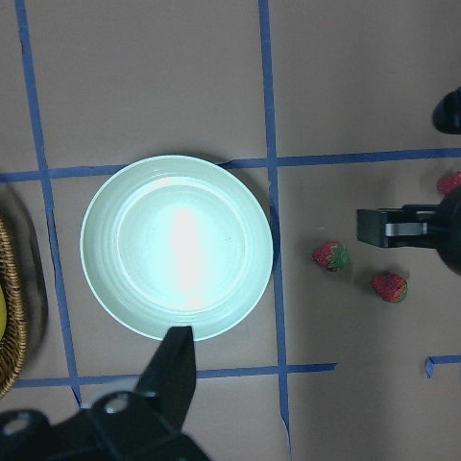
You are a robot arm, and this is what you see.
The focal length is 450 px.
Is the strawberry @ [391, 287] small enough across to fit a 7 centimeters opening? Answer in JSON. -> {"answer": true}
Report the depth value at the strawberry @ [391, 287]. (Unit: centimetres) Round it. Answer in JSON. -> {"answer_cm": 48}
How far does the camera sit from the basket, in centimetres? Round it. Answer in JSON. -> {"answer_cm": 48}
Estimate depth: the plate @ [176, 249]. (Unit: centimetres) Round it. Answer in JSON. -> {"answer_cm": 48}
